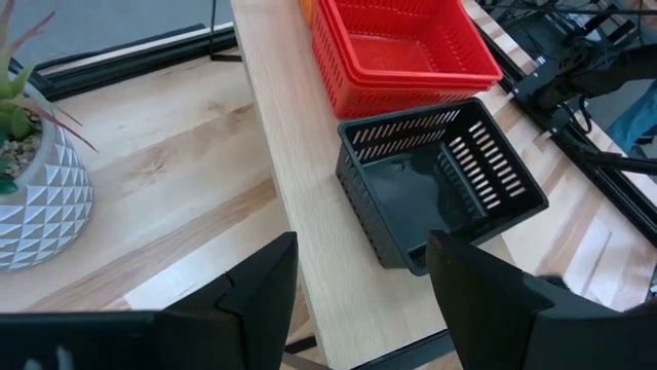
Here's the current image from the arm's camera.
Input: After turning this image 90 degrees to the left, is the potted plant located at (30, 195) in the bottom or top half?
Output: bottom
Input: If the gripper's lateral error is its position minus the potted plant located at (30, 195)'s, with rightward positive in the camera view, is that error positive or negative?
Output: positive
